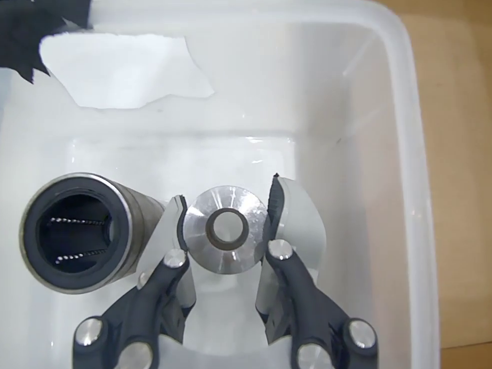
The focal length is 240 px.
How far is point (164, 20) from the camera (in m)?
0.086
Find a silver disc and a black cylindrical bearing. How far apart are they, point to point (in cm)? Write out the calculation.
Silver disc: at (225, 229), depth ≈ 11.3 cm
Black cylindrical bearing: at (85, 227), depth ≈ 12.9 cm
Gap across the image ≈ 7.7 cm
Depth gap = 12.9 - 11.3 = 1.6 cm
Straight-line distance = √(gap across the image² + depth gap²) = √(7.7² + 1.6²) = 7.9 cm
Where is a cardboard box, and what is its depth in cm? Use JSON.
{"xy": [480, 11], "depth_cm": 19.4}
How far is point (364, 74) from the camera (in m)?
0.095
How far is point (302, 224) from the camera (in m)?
0.101
